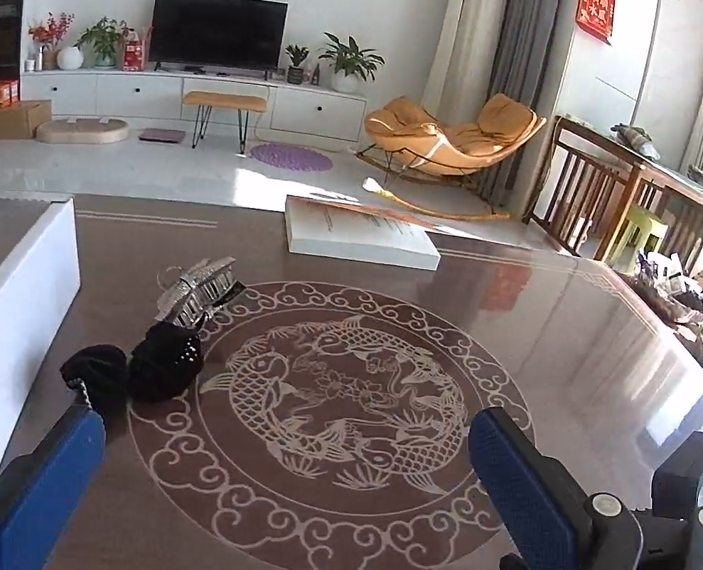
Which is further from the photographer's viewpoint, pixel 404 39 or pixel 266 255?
pixel 404 39

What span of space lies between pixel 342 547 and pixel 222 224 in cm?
45.4

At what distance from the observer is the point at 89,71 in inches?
89.05

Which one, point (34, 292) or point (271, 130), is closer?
point (34, 292)

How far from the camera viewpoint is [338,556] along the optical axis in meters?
0.248

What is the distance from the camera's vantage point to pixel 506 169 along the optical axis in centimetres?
258.7

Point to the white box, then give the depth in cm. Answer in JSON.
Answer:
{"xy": [10, 319], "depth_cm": 23.6}

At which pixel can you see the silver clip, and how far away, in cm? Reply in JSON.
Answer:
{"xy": [199, 291], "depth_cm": 38.6}

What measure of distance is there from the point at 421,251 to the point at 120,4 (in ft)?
9.672

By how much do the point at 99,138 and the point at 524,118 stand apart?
7.996 feet

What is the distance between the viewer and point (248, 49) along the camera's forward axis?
256.9cm

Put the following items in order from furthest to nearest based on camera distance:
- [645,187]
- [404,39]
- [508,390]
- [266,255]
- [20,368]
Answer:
[404,39] > [645,187] > [266,255] > [508,390] > [20,368]

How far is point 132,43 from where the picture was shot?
2.290 metres

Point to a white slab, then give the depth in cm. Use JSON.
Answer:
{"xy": [356, 236], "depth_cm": 59.3}

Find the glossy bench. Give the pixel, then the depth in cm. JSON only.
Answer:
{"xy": [614, 359], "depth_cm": 54.3}

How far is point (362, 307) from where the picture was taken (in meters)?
0.497

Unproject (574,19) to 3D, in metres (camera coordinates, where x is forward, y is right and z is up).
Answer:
(1.981, 1.379, 1.521)

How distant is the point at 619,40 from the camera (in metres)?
2.121

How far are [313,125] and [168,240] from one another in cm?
251.1

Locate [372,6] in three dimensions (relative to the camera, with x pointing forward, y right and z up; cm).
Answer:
(257.8, 21.2, 190.3)

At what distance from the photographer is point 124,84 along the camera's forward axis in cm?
237.0
